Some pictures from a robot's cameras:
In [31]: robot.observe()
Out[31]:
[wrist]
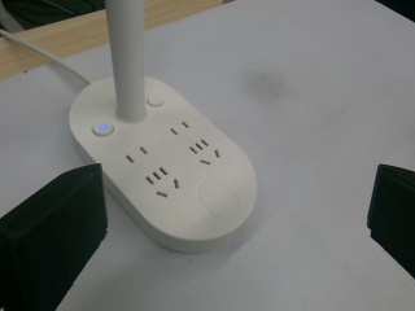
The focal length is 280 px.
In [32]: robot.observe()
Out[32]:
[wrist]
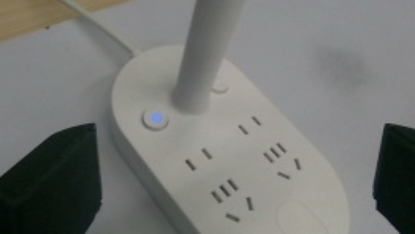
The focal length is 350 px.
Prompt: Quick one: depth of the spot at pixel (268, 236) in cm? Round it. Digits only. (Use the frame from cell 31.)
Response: 23

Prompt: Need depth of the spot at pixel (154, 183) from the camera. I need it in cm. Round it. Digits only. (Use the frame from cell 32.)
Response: 20

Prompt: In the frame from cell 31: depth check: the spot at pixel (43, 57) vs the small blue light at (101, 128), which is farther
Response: spot at pixel (43, 57)

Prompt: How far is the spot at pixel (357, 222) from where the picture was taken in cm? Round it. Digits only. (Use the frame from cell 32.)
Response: 24

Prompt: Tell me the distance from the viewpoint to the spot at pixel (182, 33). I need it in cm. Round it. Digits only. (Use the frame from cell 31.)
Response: 37

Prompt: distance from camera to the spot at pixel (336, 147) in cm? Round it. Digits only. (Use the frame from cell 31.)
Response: 30

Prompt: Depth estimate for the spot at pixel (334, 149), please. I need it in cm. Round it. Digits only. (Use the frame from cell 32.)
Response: 27

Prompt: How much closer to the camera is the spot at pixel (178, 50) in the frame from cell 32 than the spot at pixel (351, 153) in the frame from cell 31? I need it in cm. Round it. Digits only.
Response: 5

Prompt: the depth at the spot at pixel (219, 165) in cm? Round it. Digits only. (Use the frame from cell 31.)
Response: 22

